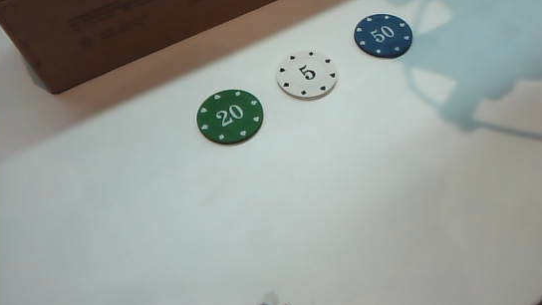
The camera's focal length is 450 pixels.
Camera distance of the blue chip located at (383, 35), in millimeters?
I'd say 298 mm.
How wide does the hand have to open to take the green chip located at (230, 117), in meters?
Roughly 0.038 m.
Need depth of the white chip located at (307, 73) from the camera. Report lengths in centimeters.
Roughly 28.0 cm from the viewpoint.
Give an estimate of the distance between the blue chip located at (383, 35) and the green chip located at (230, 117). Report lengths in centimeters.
Around 11.5 cm.
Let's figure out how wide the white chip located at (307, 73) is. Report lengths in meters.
Something like 0.037 m.
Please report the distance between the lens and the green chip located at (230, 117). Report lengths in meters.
Approximately 0.261 m.
